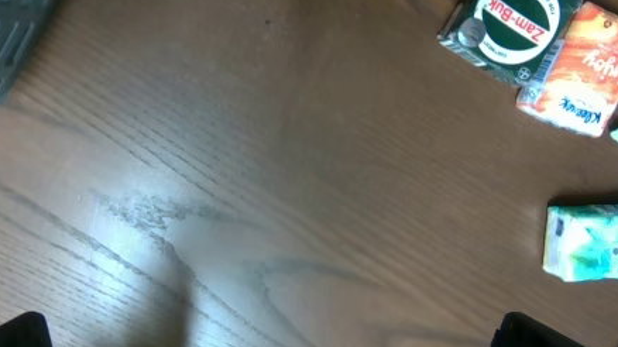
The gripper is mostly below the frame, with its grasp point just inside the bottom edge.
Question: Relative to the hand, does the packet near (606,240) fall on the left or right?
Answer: right

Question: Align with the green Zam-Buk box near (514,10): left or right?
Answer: right

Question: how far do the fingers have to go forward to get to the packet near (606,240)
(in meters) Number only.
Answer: 0.197

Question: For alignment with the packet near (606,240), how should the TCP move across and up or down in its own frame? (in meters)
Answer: 0.237 right, 0.107 down

